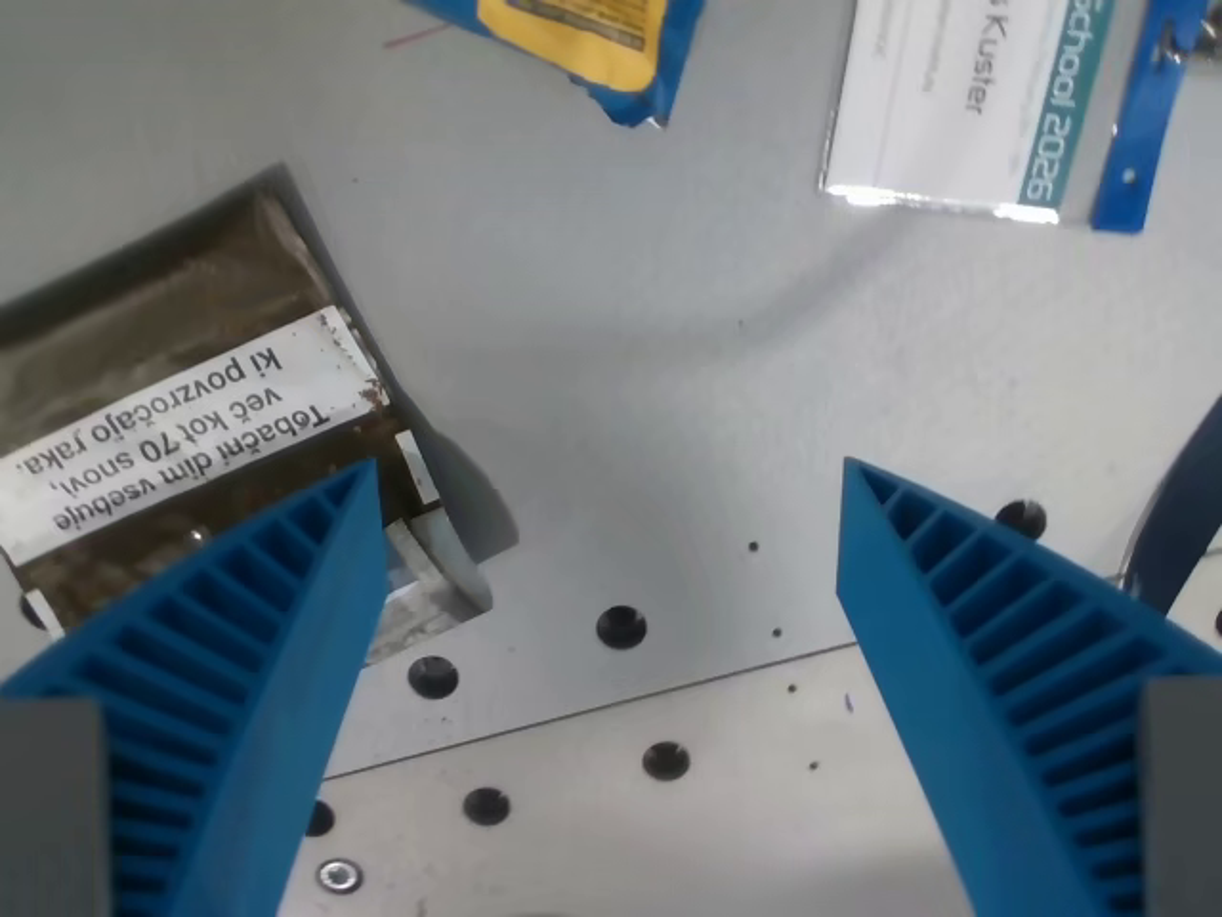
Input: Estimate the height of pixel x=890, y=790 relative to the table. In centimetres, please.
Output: 0.0
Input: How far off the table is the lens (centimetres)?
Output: 35.0
